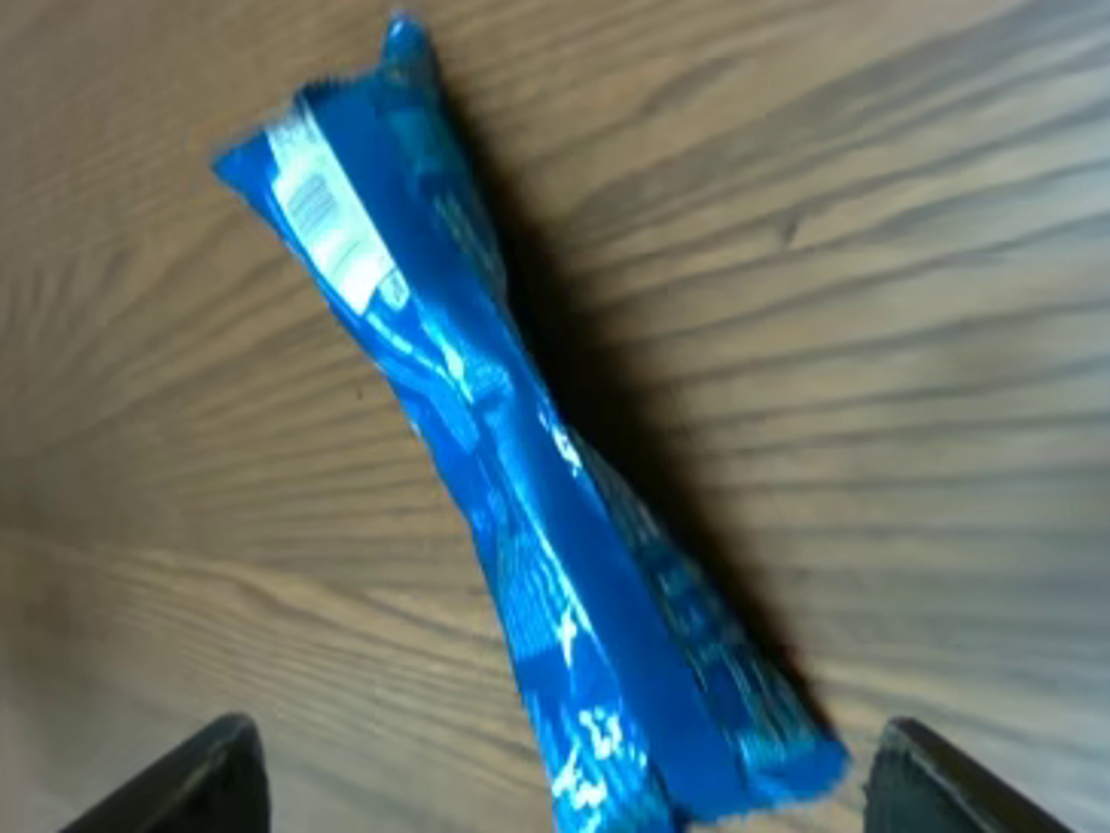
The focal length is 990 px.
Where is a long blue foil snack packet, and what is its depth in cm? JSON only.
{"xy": [681, 742], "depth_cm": 18.8}
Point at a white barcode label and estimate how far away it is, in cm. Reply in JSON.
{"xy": [336, 233], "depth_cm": 20.8}
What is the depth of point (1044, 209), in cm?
15.5
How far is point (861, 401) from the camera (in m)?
0.182
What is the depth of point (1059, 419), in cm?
16.0
